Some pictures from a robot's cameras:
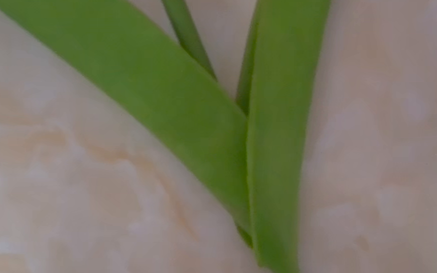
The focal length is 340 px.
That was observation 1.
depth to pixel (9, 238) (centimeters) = 9.3
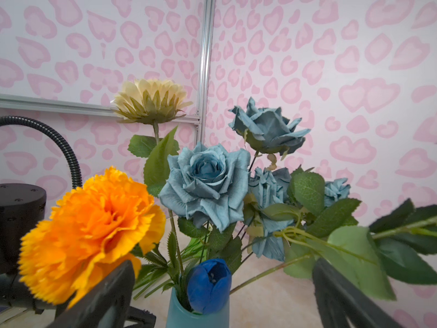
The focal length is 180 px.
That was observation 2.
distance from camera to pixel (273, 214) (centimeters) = 19.1
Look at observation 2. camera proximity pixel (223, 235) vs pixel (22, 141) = pixel (223, 235)
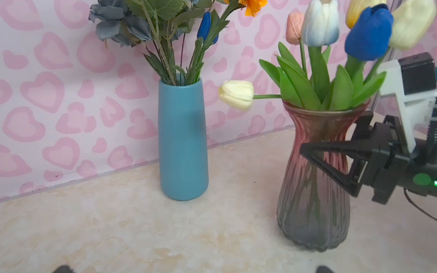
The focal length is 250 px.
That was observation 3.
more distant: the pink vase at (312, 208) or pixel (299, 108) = pink vase at (312, 208)
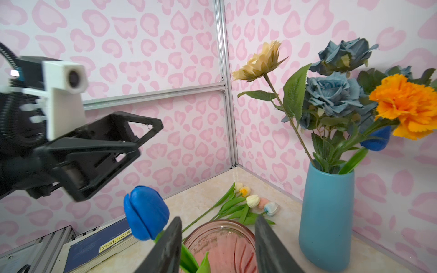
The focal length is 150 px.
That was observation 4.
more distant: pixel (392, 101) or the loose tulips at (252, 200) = loose tulips at (252, 200)
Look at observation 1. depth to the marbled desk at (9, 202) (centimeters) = 9.3
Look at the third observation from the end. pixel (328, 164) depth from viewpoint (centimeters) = 51.3
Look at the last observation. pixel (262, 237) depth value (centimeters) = 7.7
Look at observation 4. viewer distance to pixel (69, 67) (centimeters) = 17.2
